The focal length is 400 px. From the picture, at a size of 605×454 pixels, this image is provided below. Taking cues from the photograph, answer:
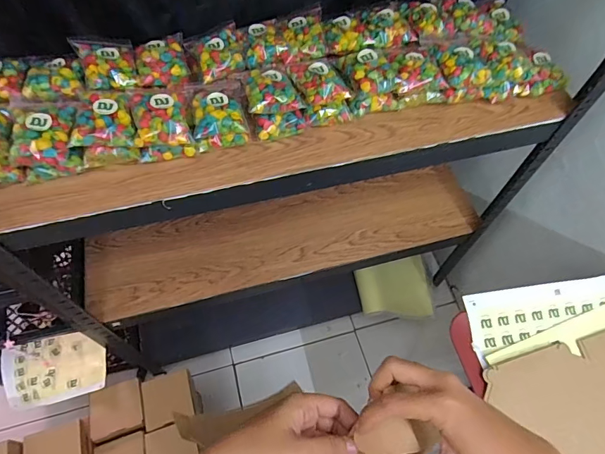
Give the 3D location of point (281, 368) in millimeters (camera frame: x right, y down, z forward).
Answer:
(-69, 464, 1309)

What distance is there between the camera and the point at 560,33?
2.607 ft

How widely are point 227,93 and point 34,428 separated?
1203 millimetres

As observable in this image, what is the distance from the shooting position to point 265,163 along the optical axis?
0.576m

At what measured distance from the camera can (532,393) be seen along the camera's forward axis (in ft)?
2.016

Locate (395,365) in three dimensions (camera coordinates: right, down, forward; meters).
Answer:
(0.073, 0.108, 0.312)

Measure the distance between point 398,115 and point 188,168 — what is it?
0.334 meters

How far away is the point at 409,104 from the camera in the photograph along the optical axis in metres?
0.626

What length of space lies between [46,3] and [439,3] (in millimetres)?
665

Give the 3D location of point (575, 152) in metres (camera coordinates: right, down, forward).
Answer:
(0.544, -0.148, 0.797)

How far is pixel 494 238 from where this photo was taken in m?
1.042

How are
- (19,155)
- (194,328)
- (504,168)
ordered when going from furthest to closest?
(194,328)
(504,168)
(19,155)

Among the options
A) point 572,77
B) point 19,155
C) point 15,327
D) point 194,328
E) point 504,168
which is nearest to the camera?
point 19,155

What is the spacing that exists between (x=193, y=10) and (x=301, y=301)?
88.1 centimetres

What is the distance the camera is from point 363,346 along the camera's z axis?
52.06 inches

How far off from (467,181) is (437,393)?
3.185ft

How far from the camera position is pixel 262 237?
3.073 feet

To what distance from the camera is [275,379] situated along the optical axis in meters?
1.293

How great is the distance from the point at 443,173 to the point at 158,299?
76.4 cm

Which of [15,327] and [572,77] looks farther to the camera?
[15,327]

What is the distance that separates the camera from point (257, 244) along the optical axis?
3.049 ft

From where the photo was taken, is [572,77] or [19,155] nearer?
[19,155]
